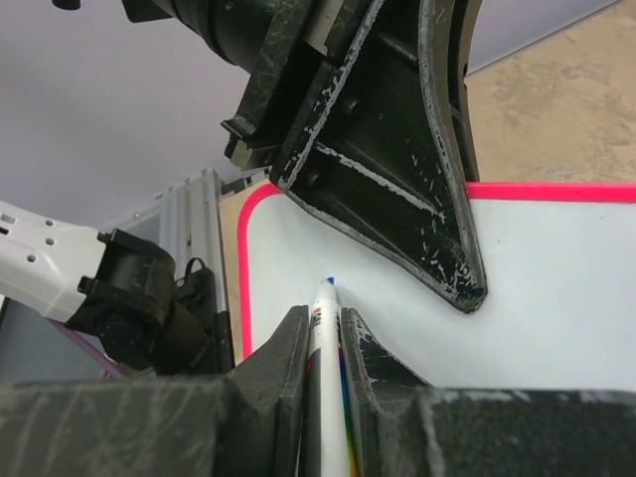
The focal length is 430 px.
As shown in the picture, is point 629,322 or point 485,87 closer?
point 629,322

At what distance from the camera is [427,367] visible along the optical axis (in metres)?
0.16

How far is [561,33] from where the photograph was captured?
1.771 feet

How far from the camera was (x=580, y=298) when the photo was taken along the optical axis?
131mm

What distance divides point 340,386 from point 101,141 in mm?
591

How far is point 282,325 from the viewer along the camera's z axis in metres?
0.12

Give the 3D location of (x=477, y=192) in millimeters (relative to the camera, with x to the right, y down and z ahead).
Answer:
(55, -16, 146)

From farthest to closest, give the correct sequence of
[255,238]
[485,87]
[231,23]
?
[485,87]
[255,238]
[231,23]

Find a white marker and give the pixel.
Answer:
[327,332]

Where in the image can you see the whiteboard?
(599,298)

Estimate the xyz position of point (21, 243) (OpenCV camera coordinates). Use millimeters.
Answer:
(-209, 4, 308)

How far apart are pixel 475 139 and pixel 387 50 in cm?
39.1

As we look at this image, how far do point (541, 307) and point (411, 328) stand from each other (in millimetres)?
46

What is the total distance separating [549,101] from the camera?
475 millimetres

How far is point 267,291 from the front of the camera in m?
0.20

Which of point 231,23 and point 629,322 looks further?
point 231,23

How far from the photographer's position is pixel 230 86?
57.0 cm

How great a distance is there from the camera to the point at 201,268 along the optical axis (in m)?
0.52

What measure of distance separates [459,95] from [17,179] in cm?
63.8
